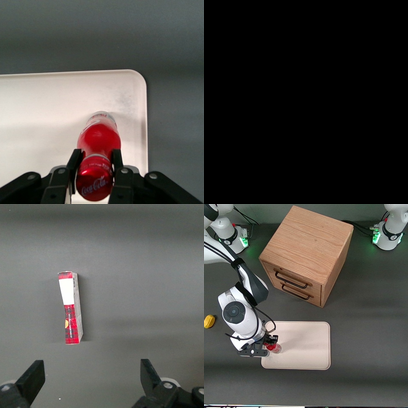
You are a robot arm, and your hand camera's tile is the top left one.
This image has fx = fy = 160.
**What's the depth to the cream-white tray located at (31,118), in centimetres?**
33.4 centimetres.

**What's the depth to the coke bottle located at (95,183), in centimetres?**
11.4 centimetres.

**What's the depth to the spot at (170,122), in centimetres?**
31.6 centimetres.

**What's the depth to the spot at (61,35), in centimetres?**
32.7 centimetres.

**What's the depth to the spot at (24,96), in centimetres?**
33.4 centimetres.

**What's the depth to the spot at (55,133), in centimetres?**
33.1 centimetres.

